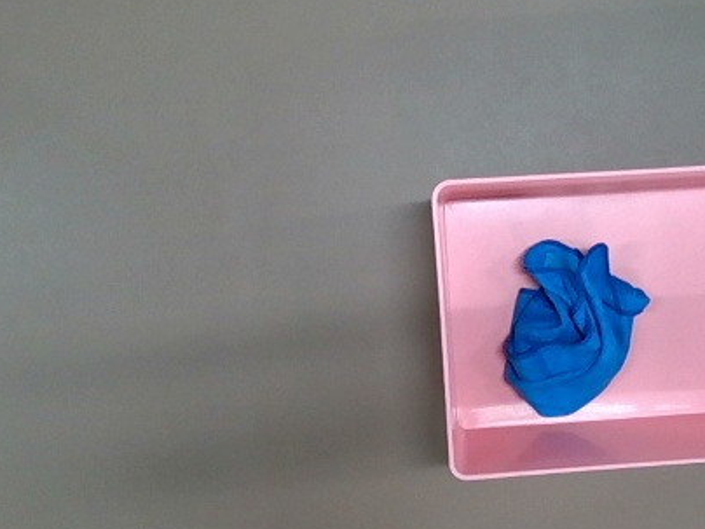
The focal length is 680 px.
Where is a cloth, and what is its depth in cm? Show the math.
Location: (571, 327)
Opposite edges: (556, 417), (593, 246)
Apparent size = sqrt((593 - 556)^2 + (417 - 246)^2) = 175 px
Real size ≈ 16.1 cm
Distance from the camera = focal length * real size / apparent size = 680 * 16.1 / 175 = 62.6 cm
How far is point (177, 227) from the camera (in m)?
0.602
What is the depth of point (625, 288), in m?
0.611
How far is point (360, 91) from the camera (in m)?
0.581
